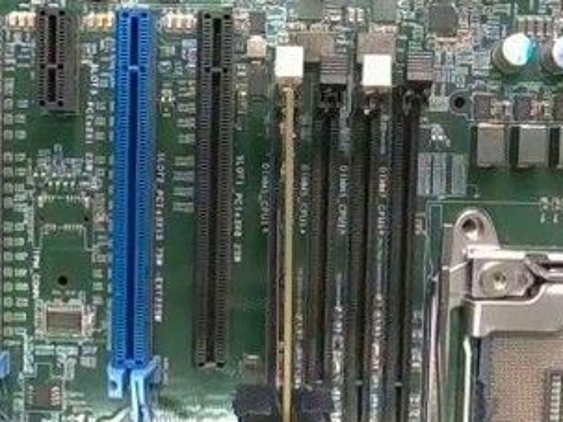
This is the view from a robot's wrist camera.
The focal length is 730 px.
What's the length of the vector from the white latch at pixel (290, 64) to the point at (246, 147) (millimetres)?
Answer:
Approximately 29 millimeters
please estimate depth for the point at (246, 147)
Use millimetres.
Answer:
Approximately 189 millimeters
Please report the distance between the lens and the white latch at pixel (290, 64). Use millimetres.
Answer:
Approximately 170 millimeters
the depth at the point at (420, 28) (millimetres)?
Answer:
Approximately 189 millimeters
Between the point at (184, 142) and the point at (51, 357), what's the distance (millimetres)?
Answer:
Approximately 68 millimeters
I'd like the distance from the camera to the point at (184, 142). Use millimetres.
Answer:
Approximately 189 millimeters
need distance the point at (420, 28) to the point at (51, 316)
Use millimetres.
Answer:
Approximately 122 millimeters
